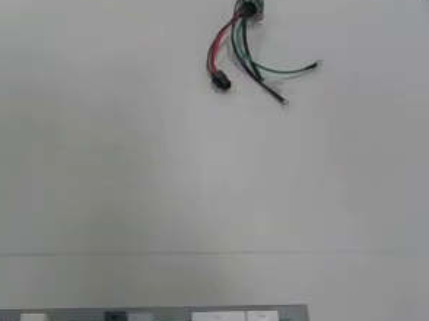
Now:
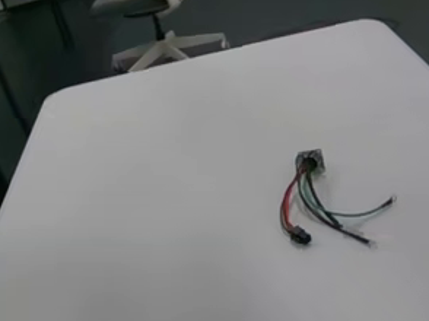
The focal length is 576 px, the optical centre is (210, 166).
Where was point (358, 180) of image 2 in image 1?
[291, 37]
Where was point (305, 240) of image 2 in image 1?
[225, 86]
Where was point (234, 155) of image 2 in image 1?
out of view
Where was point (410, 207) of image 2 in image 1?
[331, 76]
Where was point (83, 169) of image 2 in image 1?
out of view
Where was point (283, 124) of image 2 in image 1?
out of view
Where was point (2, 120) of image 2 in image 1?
out of view
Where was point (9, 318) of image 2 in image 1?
out of view
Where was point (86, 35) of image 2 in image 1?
out of view
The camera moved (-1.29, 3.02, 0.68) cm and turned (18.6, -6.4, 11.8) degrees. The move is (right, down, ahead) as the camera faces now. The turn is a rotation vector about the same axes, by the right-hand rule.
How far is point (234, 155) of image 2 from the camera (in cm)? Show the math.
Same point in image 1: out of view, so can't triangulate
Depth ≈ 86.6 cm
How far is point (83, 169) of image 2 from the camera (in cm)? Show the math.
Same point in image 1: out of view, so can't triangulate
Depth ≈ 92.9 cm
